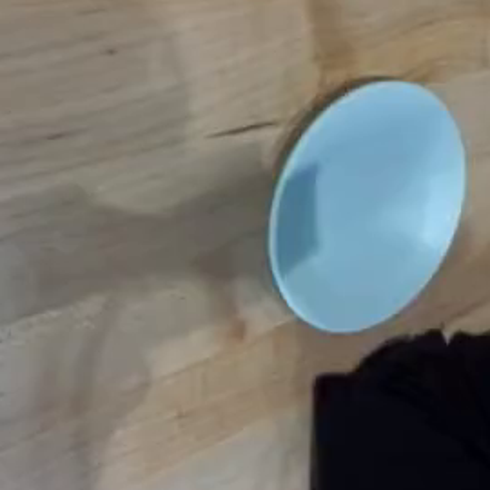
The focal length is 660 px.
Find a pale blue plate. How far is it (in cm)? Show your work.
Location: (371, 184)
Edges: (336, 331), (398, 83)
Apparent size = sqrt((398 - 336)^2 + (331 - 83)^2) = 256 px
Real size: about 11.2 cm
Depth = focal length * real size / apparent size = 660 * 11.2 / 256 = 28.9 cm
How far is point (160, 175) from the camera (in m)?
0.234
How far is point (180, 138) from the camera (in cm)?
23.3
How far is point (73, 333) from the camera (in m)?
0.236
